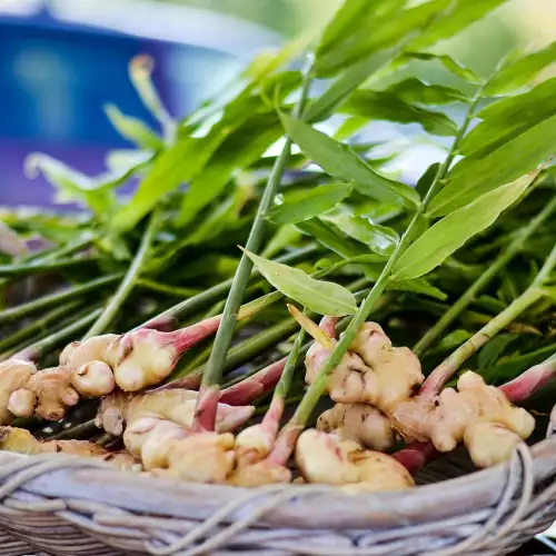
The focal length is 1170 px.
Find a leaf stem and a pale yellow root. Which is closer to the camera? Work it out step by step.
Leaf stem: pixel (247, 264), depth ≈ 72.8 cm
Pale yellow root: pixel (460, 415), depth ≈ 64.9 cm
Depths: 64.9 < 72.8
Answer: pale yellow root
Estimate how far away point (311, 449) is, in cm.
62.6
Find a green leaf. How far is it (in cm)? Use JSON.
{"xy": [457, 229], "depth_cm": 68.3}
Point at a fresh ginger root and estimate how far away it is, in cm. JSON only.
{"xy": [164, 409], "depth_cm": 68.2}
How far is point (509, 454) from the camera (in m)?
0.627
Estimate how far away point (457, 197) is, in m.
0.727
